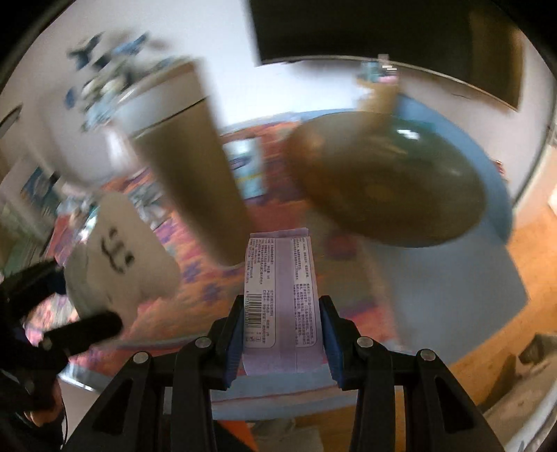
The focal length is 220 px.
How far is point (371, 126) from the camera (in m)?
0.305
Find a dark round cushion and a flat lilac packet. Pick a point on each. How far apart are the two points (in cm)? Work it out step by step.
Dark round cushion: pixel (393, 188), depth ≈ 27.6 cm
Flat lilac packet: pixel (281, 296), depth ≈ 10.8 cm
Difference across the image ≈ 19.9 cm
Depth difference = 27.6 − 10.8 = 16.8 cm
Straight-line distance = √(difference across the image² + depth difference²) = √(19.9² + 16.8²) = 26.0 cm
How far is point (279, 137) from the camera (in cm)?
38.3
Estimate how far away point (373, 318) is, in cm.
17.9
